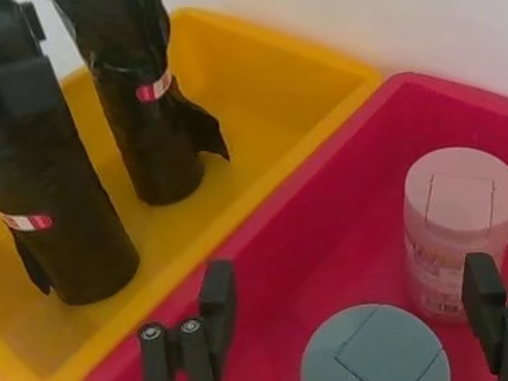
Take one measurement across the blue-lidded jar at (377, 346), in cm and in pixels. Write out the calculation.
Actual size: about 4.6 cm
Edge pixels: (306, 345), (443, 348)
Size in the image = sqrt((443 - 306)^2 + (348 - 345)^2) = 137 px
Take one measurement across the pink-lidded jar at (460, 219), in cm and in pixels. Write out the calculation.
Actual size: about 8.5 cm
Edge pixels: (455, 319), (465, 147)
Size in the image = sqrt((465 - 455)^2 + (319 - 147)^2) = 172 px
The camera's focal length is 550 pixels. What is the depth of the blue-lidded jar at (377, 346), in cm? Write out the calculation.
Depth = focal length * actual size / size in the image = 550 * 4.6 / 137 = 18.5 cm
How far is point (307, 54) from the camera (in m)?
0.342
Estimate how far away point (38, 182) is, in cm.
23.3
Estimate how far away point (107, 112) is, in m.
0.303
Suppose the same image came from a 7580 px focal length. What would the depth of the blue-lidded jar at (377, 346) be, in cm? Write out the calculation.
Depth = focal length * actual size / size in the image = 7580 * 4.6 / 137 = 254.5 cm
